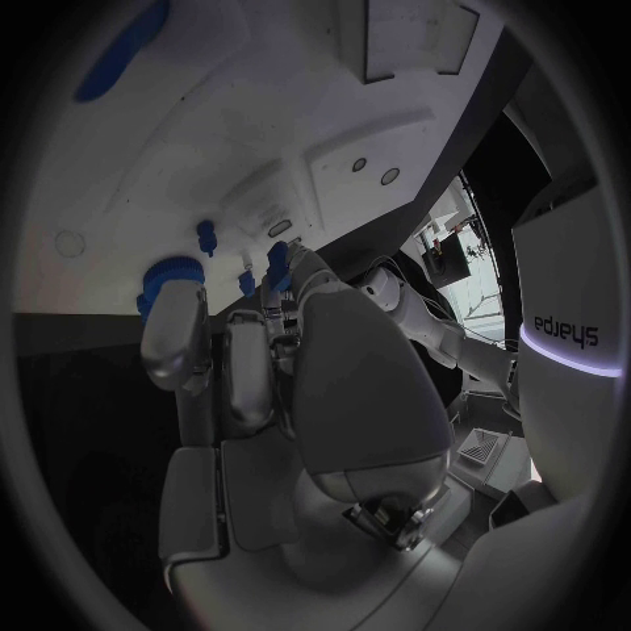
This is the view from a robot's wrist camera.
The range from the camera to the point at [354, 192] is 15.8 cm.
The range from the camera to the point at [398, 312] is 40.1 cm.
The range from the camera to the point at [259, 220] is 13.4 cm.
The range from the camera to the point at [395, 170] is 14.1 cm.
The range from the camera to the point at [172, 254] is 11.7 cm.
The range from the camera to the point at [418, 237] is 144.0 cm.
